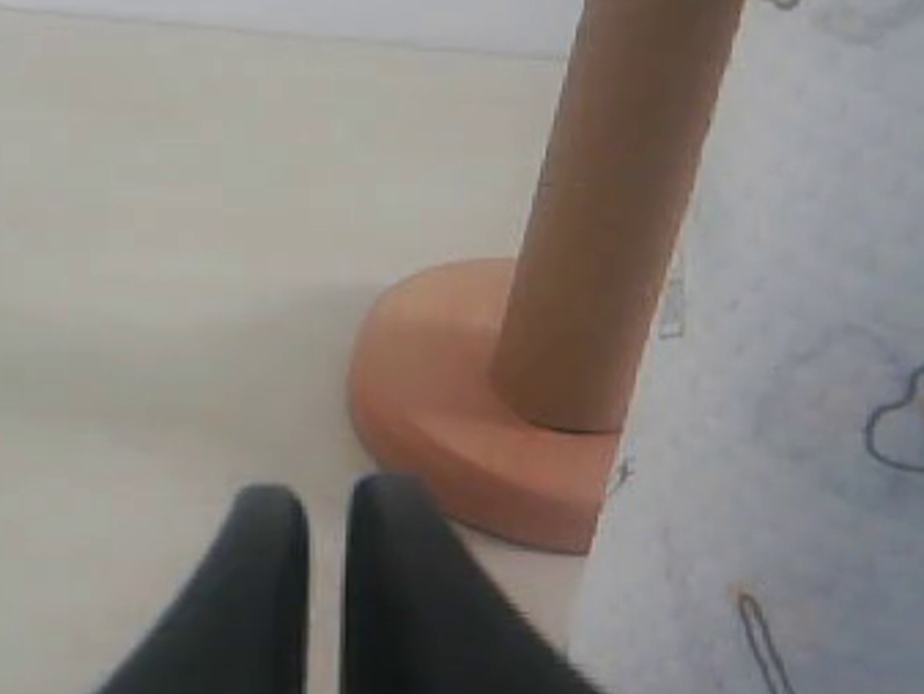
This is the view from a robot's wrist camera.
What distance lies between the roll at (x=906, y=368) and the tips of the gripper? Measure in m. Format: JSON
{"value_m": 0.093}

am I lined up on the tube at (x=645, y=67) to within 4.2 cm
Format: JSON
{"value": false}

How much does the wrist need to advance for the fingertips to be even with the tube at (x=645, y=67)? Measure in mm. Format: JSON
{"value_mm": 249}

